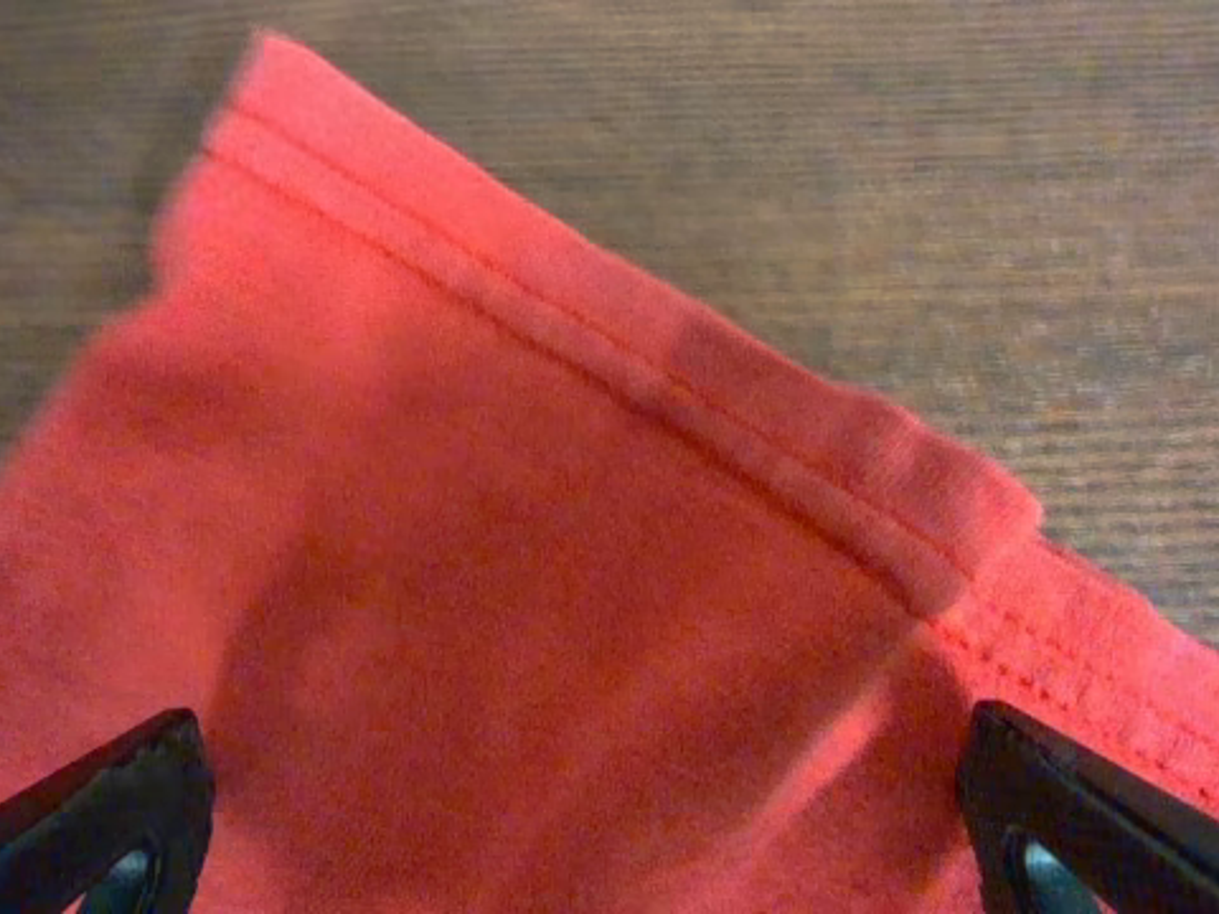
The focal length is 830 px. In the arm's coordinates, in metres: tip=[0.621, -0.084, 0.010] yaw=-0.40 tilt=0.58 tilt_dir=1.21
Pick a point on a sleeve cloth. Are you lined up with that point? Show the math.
Sleeve cloth: pixel (491, 585)
Going straight down, the gripper lands at: (587, 733)
Offset right in the picture ~ -0.012 m
Offset up in the picture ~ 0.019 m
Picture right, in the arm's axes = (cos(yaw), sin(yaw)) = (cos(-0.40), sin(-0.40)) = (0.921, -0.389)
Picture up, in the arm's axes = (-sin(yaw), cos(yaw)) = (0.389, 0.921)
Move = offset right * picture right + offset up * picture up = -0.012 * (0.921, -0.389) + 0.019 * (0.389, 0.921) = (-0.004, 0.022) m
Target = tip + move = (0.621, -0.084) + (-0.004, 0.022) = (0.617, -0.062) m
Length of the move = sqrt((-0.004)**2 + 0.022**2) = 0.022 m
Lined up (within 0.02 m)? 0.022 >= 0.02, so no
